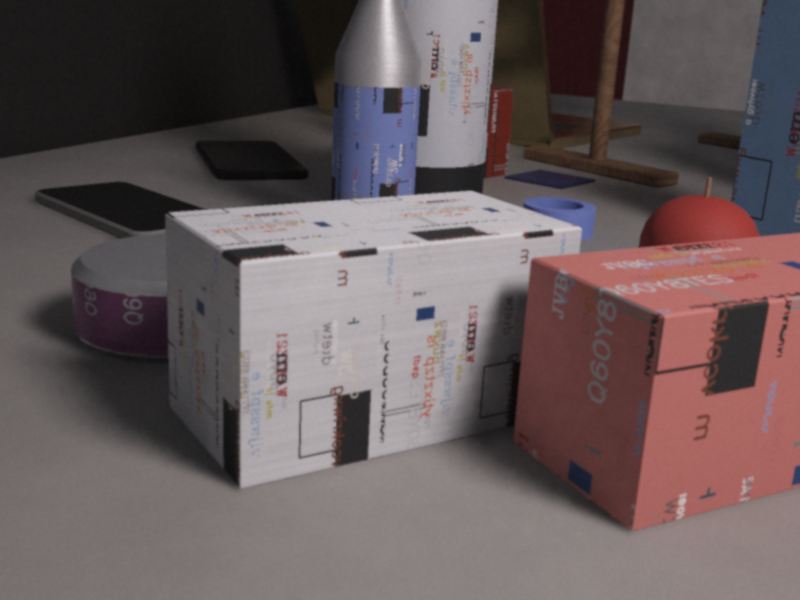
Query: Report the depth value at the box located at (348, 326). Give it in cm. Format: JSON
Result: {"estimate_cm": 30}
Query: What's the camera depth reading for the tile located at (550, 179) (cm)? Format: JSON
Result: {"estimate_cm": 83}
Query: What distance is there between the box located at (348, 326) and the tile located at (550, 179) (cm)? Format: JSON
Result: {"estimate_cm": 56}
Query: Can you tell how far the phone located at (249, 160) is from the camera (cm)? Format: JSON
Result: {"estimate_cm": 81}
